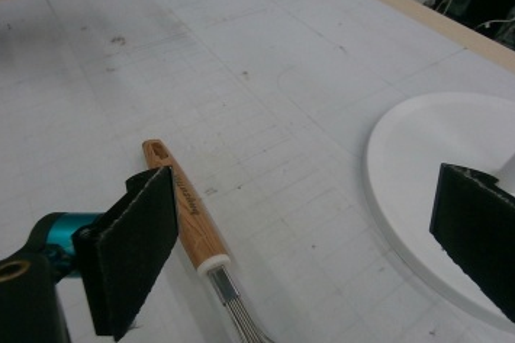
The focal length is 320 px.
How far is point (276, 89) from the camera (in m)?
0.309
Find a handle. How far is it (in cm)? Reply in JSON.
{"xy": [199, 237], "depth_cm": 18.3}
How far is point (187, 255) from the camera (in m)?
0.183
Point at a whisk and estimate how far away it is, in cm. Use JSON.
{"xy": [208, 255], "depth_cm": 17.6}
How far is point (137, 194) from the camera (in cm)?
7.7
